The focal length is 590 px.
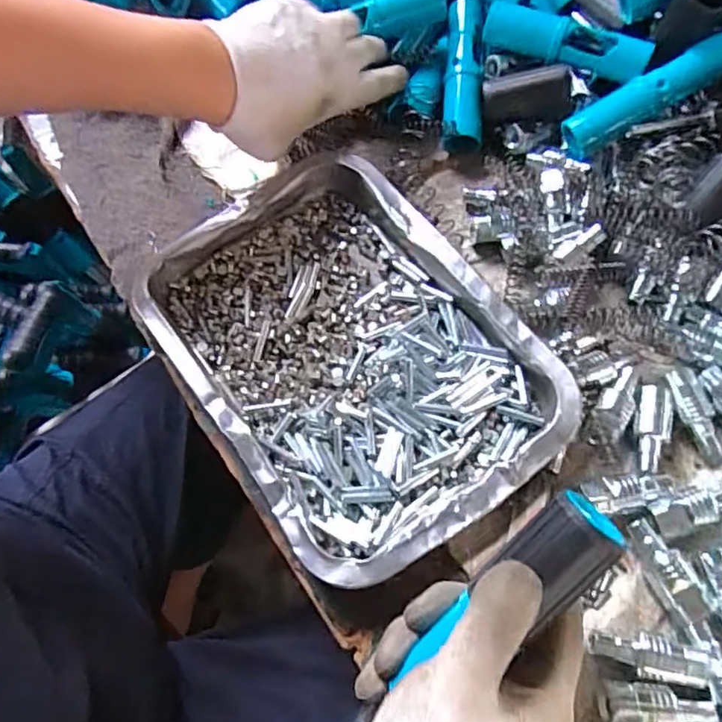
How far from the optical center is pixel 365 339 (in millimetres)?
379

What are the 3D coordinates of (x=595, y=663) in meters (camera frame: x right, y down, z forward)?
(0.117, 0.150, 0.291)

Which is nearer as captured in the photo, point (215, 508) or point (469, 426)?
point (469, 426)

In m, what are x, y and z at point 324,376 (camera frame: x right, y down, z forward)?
(-0.023, 0.009, 0.364)

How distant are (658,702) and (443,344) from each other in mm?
214

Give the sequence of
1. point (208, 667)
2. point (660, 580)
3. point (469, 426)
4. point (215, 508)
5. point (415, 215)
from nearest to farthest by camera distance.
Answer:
point (660, 580) < point (469, 426) < point (415, 215) < point (208, 667) < point (215, 508)

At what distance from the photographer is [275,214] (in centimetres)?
41.7

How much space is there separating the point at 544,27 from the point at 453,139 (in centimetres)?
10.3

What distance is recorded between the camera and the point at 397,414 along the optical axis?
0.35 metres

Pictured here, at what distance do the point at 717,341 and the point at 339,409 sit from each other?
23.7cm

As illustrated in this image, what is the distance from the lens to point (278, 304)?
394 mm

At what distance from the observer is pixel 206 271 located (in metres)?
0.41

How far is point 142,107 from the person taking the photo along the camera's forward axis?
34.9 centimetres

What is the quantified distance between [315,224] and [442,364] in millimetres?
142

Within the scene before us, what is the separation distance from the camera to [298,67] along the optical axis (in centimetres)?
38.5

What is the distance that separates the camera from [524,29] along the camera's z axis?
17.52 inches

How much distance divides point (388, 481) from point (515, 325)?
0.395 ft

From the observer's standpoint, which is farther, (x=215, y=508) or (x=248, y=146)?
(x=215, y=508)

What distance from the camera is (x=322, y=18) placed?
1.311ft

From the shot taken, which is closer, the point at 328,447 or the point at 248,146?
the point at 328,447

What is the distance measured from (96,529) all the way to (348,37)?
1.471 feet

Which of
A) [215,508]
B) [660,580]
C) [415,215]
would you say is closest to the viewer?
[660,580]

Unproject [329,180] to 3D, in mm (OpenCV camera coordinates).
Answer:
(-23, -130, 424)
